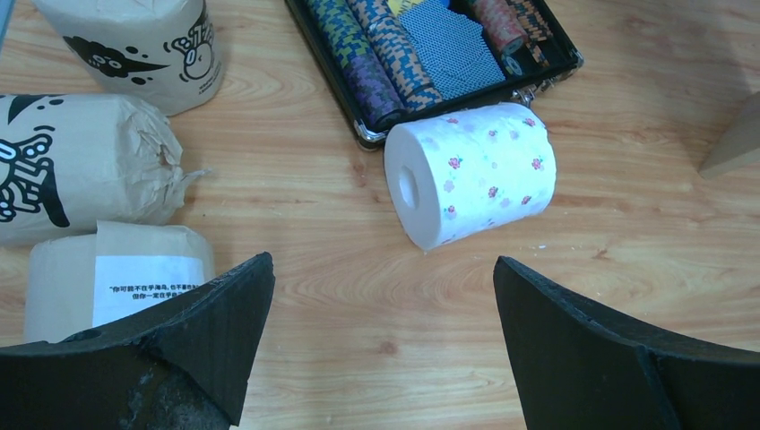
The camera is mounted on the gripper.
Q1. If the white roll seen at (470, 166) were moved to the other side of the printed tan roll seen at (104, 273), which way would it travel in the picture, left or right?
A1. Left

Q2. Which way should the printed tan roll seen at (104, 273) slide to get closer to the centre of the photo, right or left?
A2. Right

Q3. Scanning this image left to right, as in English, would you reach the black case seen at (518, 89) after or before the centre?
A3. After

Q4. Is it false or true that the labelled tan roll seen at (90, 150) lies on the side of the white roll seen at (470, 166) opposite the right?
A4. True

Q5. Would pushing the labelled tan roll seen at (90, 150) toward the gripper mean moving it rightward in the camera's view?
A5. Yes

